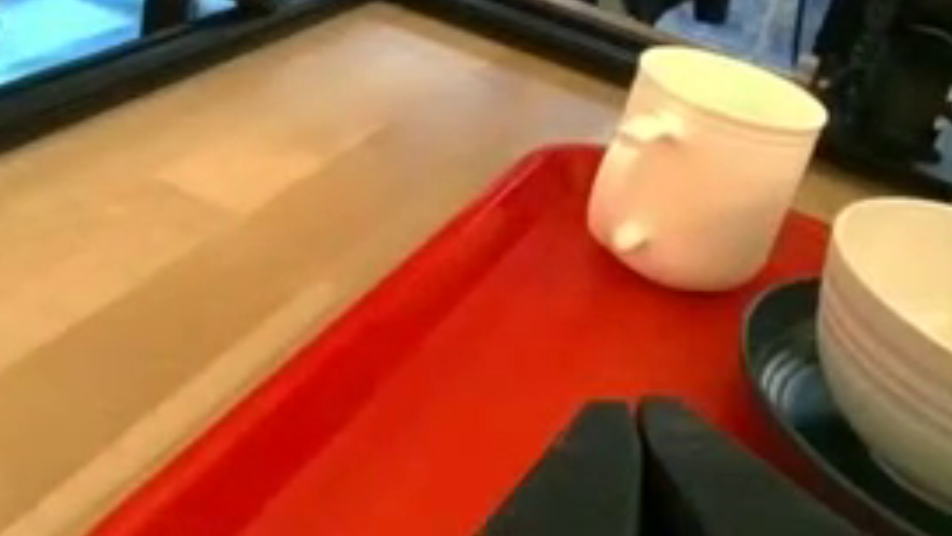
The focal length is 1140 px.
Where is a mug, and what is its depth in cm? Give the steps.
Pixel: (708, 155)
Edge pixels: (614, 138), (787, 205)
Size in the image = √((787 - 614)² + (205 - 138)²) = 186 px
Real size ≈ 8.5 cm
Distance = focal length · real size / size in the image = 1140 · 8.5 / 186 = 52.1 cm
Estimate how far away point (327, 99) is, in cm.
62.9
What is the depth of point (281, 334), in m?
0.42
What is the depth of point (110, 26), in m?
3.07
